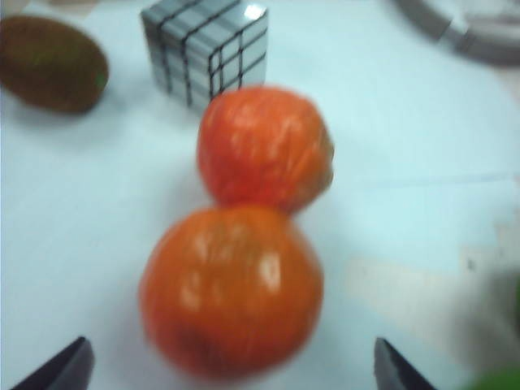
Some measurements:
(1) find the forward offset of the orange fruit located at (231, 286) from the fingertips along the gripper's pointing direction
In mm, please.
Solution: Approx. 31 millimetres.
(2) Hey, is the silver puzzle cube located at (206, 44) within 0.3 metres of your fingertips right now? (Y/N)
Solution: Y
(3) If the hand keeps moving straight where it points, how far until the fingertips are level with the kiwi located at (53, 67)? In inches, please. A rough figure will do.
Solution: The kiwi located at (53, 67): 6 inches.
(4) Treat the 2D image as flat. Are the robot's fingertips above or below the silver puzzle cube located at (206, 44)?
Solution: In the 2D image, the robot's fingertips are below the silver puzzle cube located at (206, 44).
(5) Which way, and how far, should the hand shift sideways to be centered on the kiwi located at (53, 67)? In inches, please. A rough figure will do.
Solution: Best guess: 5 inches left.
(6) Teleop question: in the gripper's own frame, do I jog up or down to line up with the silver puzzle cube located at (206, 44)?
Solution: It's up.
